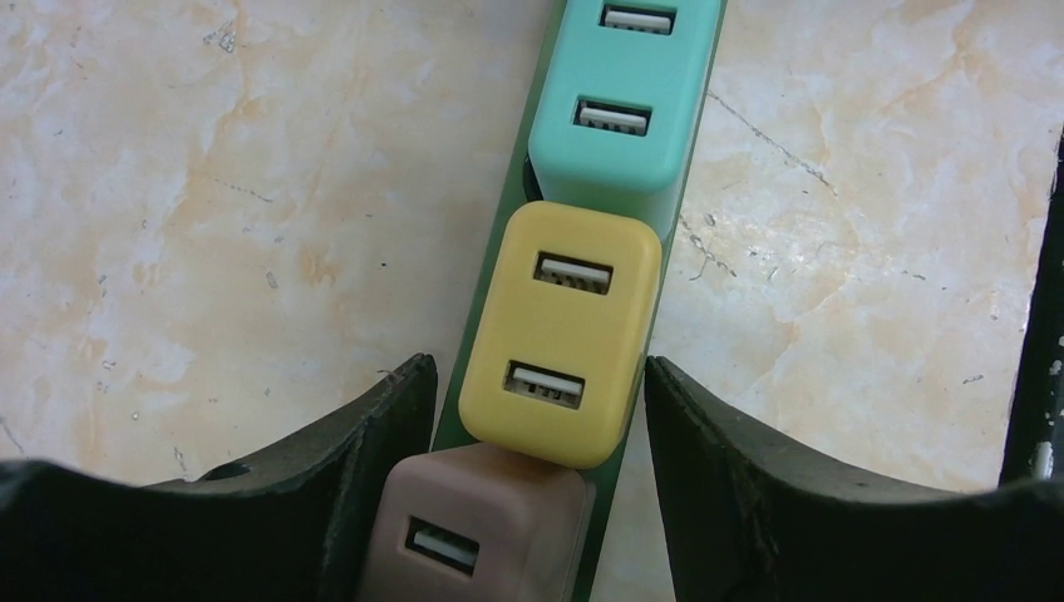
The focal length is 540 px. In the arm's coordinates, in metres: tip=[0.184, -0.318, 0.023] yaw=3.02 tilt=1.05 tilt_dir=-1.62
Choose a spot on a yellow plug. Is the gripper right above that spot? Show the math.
Yellow plug: pixel (556, 356)
Going straight down, the gripper lands at: (540, 371)
Error right in the image ≈ 0.011 m
Error up in the image ≈ -0.001 m
Image right, in the arm's axes = (cos(yaw), sin(yaw)) = (cos(3.02), sin(3.02)) = (-0.993, 0.121)
Image up, in the arm's axes = (-sin(yaw), cos(yaw)) = (-0.121, -0.993)
Move = error right · image right + error up · image up = 0.011 · (-0.993, 0.121) + (-0.001) · (-0.121, -0.993) = (-0.011, 0.002) m
New position = tip + move = (0.184, -0.318) + (-0.011, 0.002) = (0.173, -0.316) m
Length of the move = √((-0.011)² + 0.002²) = 0.011 m
Lined up (within 0.02 m)? 0.011 < 0.02, so yes
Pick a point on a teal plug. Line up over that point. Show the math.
Teal plug: pixel (611, 141)
Going straight down, the gripper lands at: (540, 371)
Error right in the image ≈ 0.020 m
Error up in the image ≈ 0.033 m
Image right, in the arm's axes = (cos(yaw), sin(yaw)) = (cos(3.02), sin(3.02)) = (-0.993, 0.121)
Image up, in the arm's axes = (-sin(yaw), cos(yaw)) = (-0.121, -0.993)
Move = error right · image right + error up · image up = 0.020 · (-0.993, 0.121) + 0.033 · (-0.121, -0.993) = (-0.024, -0.030) m
New position = tip + move = (0.184, -0.318) + (-0.024, -0.030) = (0.160, -0.348) m
Length of the move = √((-0.024)² + (-0.030)²) = 0.038 m
Lined up before moving (within 0.02 m)? 0.038 ≥ 0.02, so no
